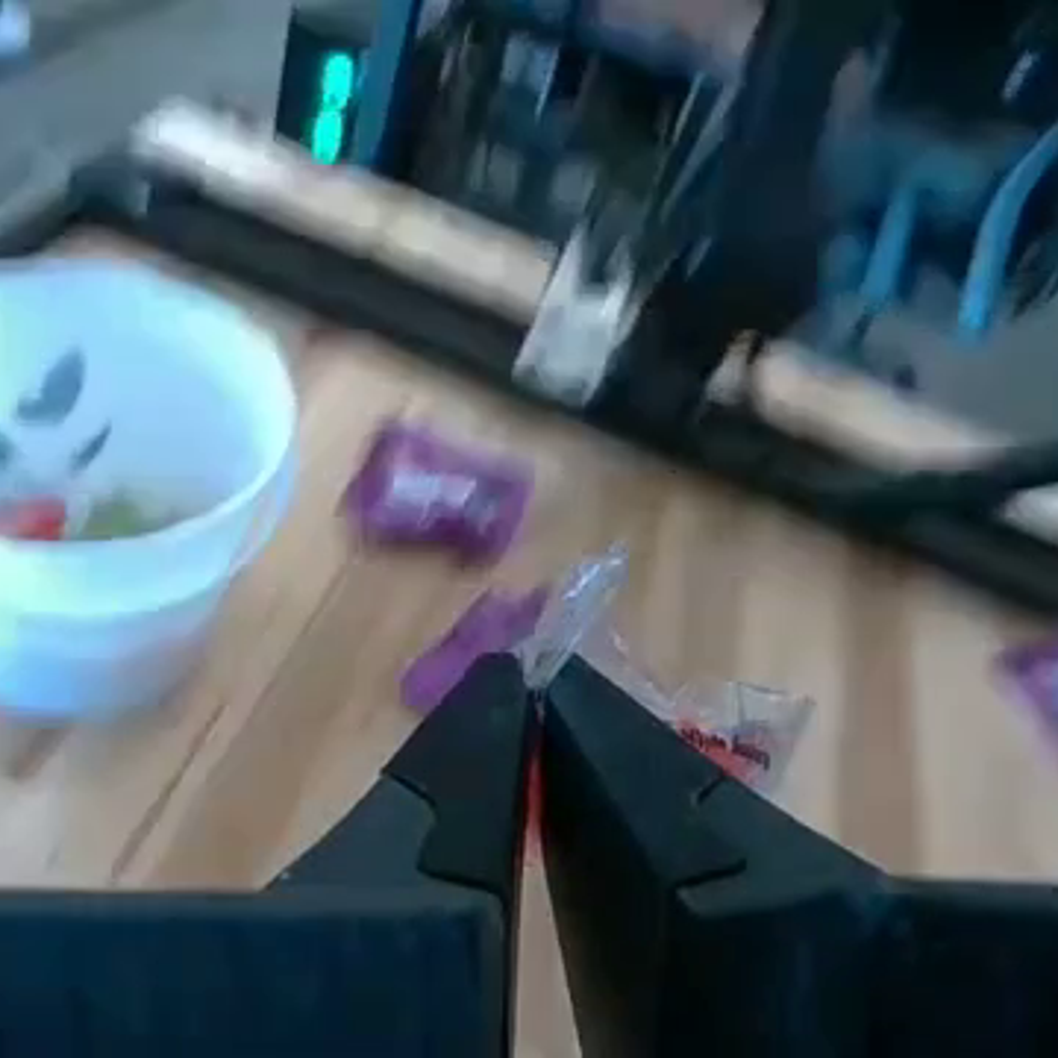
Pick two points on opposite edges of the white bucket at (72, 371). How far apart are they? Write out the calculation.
True size ≈ 17.1 cm
Edges: (58, 260), (58, 718)
Size in the image = 718 − 260 = 458 px
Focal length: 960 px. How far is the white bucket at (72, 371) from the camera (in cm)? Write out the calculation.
Distance = focal length × true size ÷ size in the image = 960 × 17.1 ÷ 458 = 35.8 cm
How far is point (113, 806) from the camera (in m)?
0.34
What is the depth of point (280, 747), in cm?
37.7
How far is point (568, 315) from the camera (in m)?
0.61
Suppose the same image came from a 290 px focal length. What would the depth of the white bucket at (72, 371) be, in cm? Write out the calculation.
Distance = focal length × true size ÷ size in the image = 290 × 17.1 ÷ 458 = 10.8 cm
